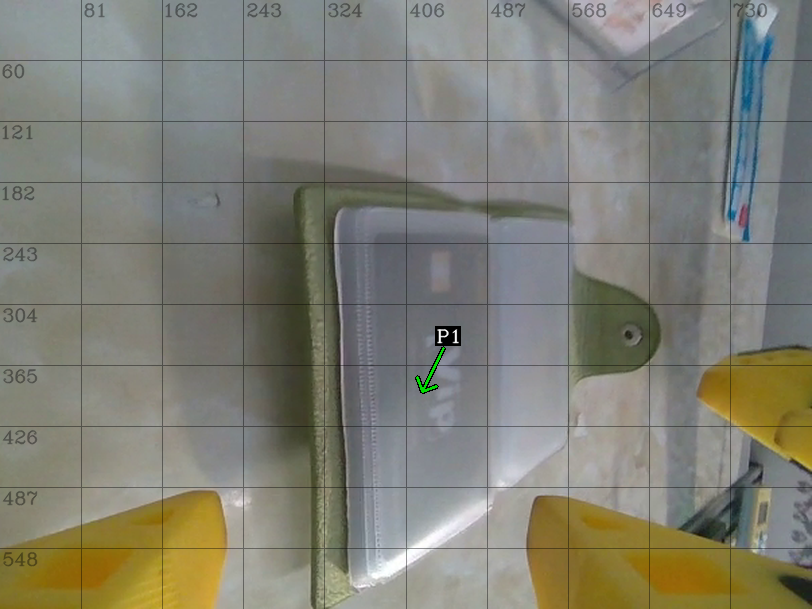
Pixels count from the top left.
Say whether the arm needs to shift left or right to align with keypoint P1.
right
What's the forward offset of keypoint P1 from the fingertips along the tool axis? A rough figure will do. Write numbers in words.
five centimetres
